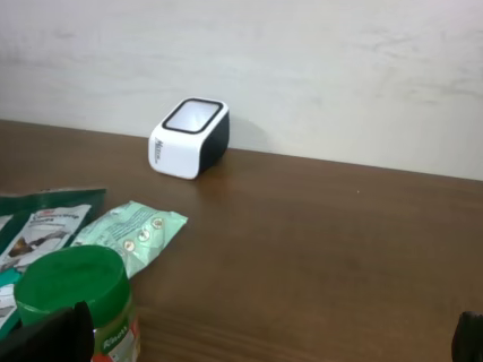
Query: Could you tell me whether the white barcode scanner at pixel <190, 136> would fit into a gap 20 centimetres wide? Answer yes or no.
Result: Yes
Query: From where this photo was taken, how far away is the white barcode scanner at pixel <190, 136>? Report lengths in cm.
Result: Depth: 52.7 centimetres.
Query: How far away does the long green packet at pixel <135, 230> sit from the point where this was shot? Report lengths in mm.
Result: About 353 millimetres from the camera.
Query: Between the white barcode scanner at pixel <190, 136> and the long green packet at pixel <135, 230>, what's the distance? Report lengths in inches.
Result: Best guess: 8.3 inches.
